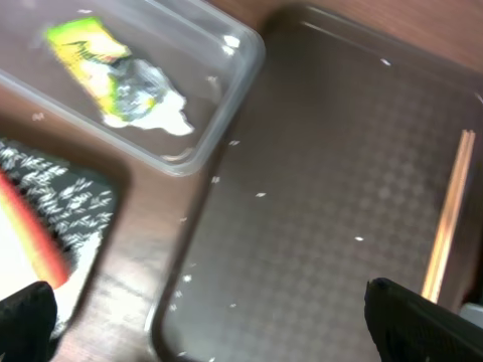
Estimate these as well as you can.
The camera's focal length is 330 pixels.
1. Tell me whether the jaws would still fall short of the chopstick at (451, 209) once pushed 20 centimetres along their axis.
Yes.
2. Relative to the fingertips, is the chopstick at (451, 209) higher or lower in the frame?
Higher.
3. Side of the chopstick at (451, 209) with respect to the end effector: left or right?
right
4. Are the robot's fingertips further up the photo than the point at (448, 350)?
Yes.
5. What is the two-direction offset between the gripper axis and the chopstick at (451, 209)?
26.4 centimetres to the right, 11.2 centimetres down.
